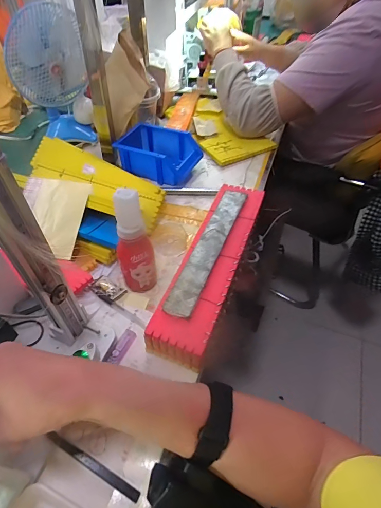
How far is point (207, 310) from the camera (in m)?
0.480
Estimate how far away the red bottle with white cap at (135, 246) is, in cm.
47.0
